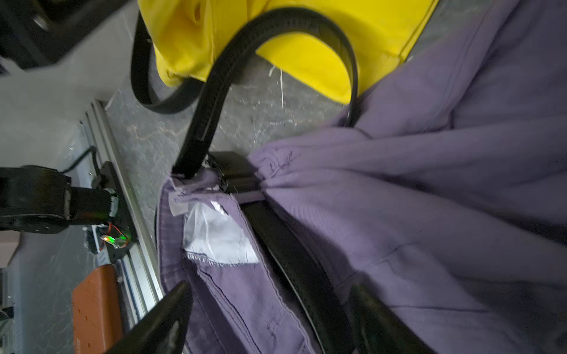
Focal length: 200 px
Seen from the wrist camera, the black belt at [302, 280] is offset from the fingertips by 1.9 cm to the right.
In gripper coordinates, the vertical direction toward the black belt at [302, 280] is down.
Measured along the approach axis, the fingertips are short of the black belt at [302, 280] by 3.2 cm.
